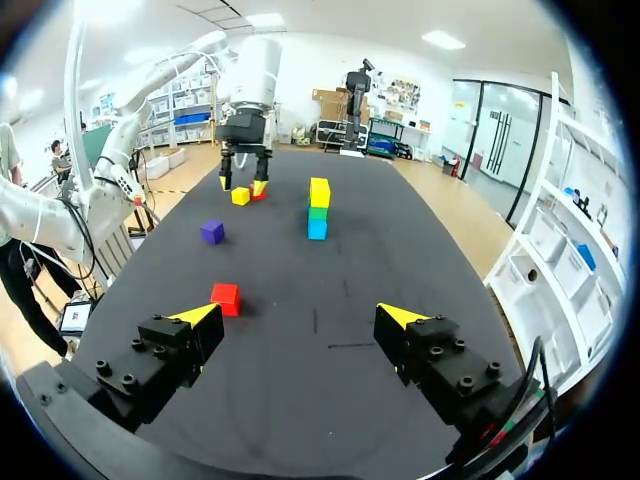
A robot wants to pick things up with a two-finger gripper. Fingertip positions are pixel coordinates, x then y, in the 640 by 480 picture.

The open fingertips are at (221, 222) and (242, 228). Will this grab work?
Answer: No

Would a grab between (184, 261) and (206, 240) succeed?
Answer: No

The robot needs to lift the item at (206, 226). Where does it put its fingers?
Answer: [[194, 235], [233, 236]]

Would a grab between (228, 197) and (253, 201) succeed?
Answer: Yes

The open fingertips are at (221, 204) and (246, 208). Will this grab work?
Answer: No

